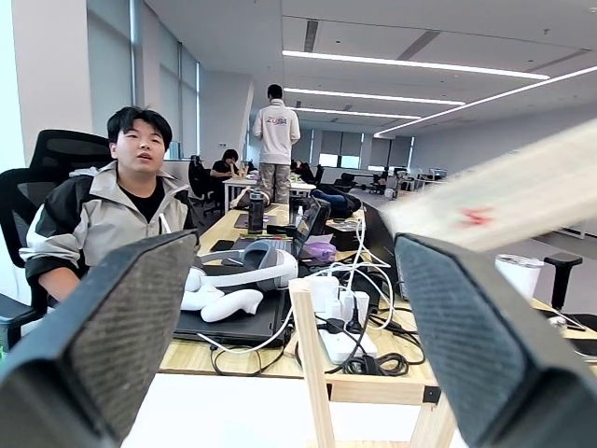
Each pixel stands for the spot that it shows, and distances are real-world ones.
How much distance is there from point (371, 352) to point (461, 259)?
515 millimetres

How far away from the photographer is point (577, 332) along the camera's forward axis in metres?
0.667

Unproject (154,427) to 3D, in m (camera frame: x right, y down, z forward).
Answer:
(-0.182, 0.251, 0.363)

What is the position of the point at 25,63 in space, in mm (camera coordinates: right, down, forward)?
(-1044, -643, 1057)

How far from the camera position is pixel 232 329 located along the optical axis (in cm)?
55.2

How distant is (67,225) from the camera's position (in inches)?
33.83

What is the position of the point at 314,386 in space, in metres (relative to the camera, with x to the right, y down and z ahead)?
(0.017, 0.146, 0.266)

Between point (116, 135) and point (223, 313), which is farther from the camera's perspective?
point (116, 135)

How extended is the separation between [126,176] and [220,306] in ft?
2.232

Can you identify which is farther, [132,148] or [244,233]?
[244,233]

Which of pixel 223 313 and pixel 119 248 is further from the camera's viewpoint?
pixel 223 313

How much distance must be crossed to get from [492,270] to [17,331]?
3.851 feet

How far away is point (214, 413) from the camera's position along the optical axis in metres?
0.390

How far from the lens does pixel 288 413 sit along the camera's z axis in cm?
40.1

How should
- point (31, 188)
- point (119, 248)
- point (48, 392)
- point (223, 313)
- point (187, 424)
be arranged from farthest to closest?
point (31, 188) → point (223, 313) → point (187, 424) → point (119, 248) → point (48, 392)

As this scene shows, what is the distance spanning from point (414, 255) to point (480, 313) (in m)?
0.030

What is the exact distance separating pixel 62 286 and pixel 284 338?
2.357 ft

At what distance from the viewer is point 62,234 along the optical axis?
0.845 m

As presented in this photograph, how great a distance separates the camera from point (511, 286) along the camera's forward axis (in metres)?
0.059

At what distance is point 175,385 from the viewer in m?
0.432

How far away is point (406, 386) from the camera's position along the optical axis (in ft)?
0.969

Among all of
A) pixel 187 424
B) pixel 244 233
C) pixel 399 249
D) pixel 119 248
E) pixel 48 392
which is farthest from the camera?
pixel 244 233

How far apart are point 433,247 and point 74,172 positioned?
1.234 meters
